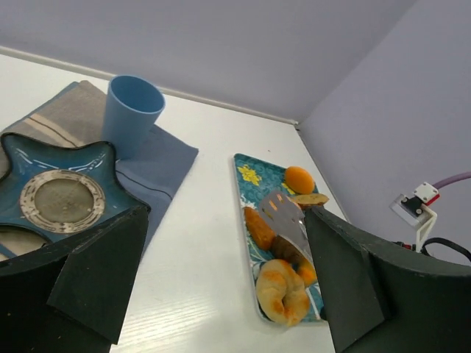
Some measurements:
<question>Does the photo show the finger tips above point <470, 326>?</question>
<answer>Yes.</answer>
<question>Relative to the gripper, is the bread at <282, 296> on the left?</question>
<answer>No.</answer>
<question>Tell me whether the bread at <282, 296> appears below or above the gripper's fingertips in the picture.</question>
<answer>The bread at <282, 296> appears below the gripper's fingertips in the picture.</answer>
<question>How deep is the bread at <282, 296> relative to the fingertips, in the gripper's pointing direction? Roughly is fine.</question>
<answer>It's 7cm.</answer>
